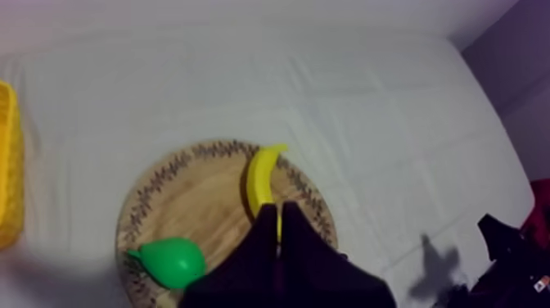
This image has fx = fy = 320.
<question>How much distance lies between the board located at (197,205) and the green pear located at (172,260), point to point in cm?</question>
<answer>11.2</answer>
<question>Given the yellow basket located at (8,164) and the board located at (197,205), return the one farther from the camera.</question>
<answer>board</answer>
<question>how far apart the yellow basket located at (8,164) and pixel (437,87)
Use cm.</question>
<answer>98.8</answer>
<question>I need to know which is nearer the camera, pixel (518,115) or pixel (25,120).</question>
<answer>pixel (25,120)</answer>
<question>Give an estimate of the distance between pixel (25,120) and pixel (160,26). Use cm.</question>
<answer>30.9</answer>
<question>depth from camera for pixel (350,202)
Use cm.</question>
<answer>54.1</answer>
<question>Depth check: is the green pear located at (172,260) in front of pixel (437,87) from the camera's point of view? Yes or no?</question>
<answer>Yes.</answer>
